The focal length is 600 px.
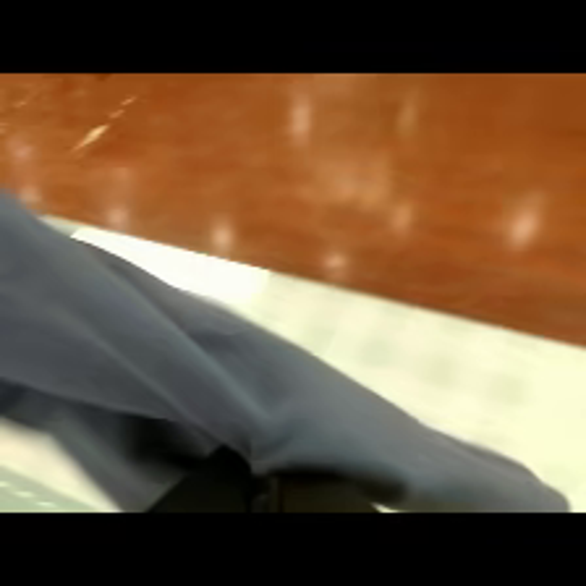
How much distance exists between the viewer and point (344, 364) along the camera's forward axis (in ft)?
2.35

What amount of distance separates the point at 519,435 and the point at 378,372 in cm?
16.3

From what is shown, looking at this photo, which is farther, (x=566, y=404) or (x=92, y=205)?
(x=92, y=205)

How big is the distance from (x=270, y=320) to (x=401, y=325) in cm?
16.4

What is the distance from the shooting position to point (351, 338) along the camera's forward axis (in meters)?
0.73

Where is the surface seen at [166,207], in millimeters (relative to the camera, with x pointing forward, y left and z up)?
(908, 134, 178)

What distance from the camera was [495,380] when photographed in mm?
673

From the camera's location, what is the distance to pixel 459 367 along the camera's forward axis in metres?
0.69

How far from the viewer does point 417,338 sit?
719 millimetres

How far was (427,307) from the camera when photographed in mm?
748

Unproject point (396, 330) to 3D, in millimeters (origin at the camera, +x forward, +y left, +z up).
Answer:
(730, -173, -7)

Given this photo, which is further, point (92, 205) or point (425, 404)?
point (92, 205)

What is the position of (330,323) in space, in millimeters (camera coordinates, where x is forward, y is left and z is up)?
(752, -96, 3)

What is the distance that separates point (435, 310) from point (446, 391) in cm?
11.6

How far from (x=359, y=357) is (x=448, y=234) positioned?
21.2 centimetres

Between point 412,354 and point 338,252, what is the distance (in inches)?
7.15

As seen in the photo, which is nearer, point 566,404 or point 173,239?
point 566,404

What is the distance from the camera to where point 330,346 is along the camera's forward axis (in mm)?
733

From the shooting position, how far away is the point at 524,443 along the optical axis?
2.064 ft

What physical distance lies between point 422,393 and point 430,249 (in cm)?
20.5

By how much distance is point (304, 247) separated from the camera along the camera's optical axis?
823 millimetres
